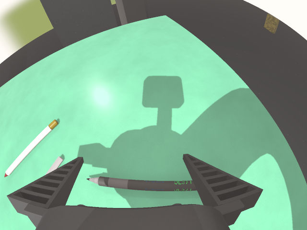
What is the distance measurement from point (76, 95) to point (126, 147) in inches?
4.26

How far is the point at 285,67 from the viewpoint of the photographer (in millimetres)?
1380

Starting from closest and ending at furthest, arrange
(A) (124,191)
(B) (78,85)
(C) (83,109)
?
1. (A) (124,191)
2. (C) (83,109)
3. (B) (78,85)

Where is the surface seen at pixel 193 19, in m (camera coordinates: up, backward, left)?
(1.634, -2.123, -0.710)

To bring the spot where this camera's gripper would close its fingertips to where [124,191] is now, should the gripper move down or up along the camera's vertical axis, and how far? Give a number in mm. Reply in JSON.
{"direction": "down", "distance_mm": 32}

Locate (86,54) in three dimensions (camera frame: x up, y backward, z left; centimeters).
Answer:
(11.5, -24.1, 12.2)

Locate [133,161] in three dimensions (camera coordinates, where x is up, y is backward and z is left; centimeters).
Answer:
(-4.3, -13.0, 1.8)

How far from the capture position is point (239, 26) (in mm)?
1972

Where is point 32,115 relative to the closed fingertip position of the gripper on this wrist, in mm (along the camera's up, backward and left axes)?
(34, -63, 170)

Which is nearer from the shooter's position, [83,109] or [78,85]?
[83,109]

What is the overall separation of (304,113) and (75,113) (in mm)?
1928

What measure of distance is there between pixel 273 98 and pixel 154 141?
62.48 inches

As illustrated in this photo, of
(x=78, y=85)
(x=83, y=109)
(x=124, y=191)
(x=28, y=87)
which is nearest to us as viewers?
(x=124, y=191)

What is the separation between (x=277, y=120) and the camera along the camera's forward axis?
101.9 centimetres

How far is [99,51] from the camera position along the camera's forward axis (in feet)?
0.78

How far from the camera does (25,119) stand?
172 mm

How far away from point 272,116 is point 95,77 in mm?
1442

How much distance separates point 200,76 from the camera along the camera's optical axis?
0.18m

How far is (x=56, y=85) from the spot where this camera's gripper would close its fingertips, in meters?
0.19

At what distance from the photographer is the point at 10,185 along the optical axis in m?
0.11

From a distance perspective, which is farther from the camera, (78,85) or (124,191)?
(78,85)

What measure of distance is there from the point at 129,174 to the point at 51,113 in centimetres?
14.0

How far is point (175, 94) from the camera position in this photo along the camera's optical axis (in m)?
0.17

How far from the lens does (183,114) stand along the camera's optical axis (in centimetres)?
15.3

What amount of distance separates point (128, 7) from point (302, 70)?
8.064ft
